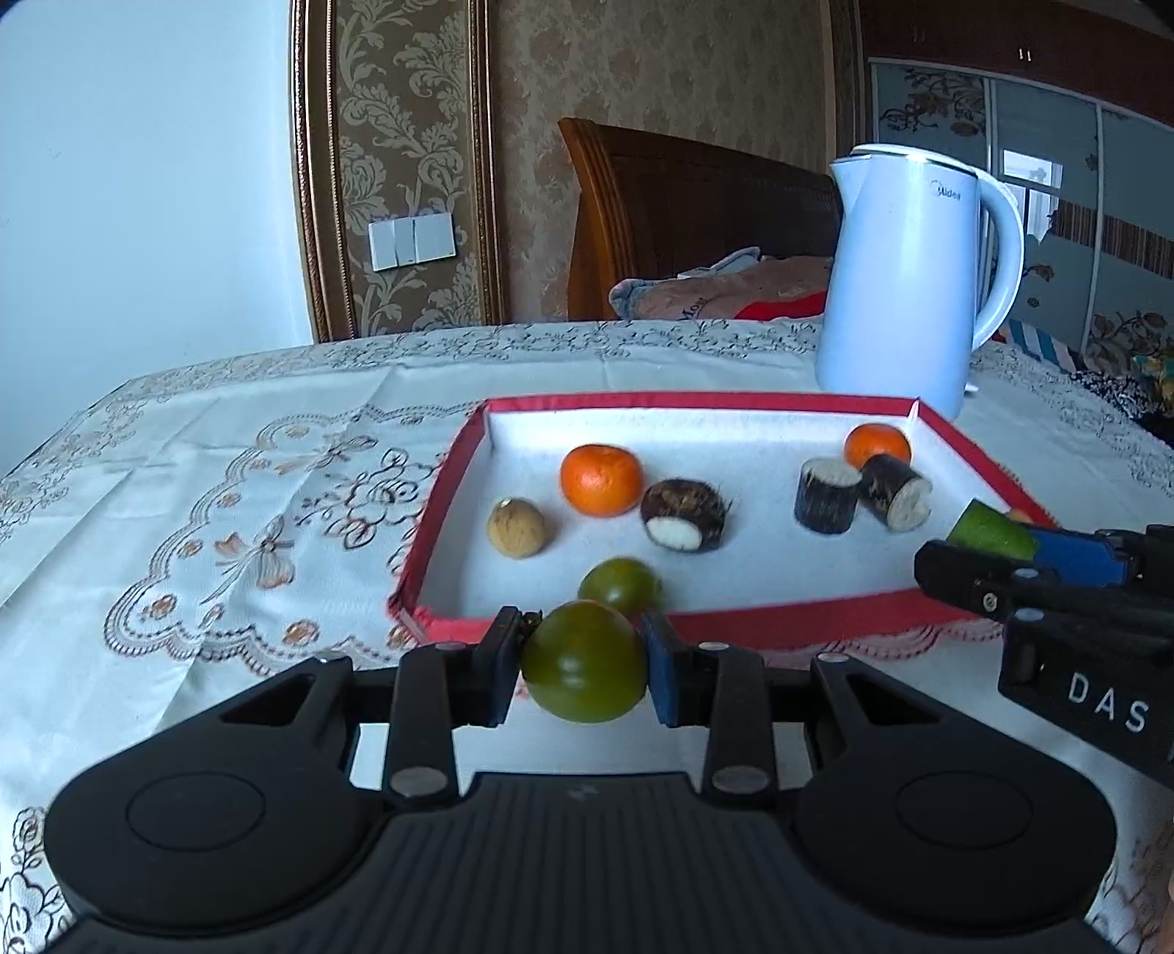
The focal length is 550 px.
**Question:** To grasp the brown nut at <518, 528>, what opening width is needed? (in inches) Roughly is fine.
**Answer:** Around 1 inch across.

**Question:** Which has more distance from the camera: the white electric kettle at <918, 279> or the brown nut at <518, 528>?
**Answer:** The white electric kettle is further away.

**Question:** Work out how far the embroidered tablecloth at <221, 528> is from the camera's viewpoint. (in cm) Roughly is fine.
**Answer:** It's about 29 centimeters away.

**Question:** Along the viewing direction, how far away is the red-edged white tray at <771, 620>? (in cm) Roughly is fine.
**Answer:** Looks like 19 centimeters.

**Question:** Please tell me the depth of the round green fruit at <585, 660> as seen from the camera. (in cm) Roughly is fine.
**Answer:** I'd say 12 centimeters.

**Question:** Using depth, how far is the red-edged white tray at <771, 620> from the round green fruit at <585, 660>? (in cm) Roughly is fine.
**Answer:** 9 centimeters or so.

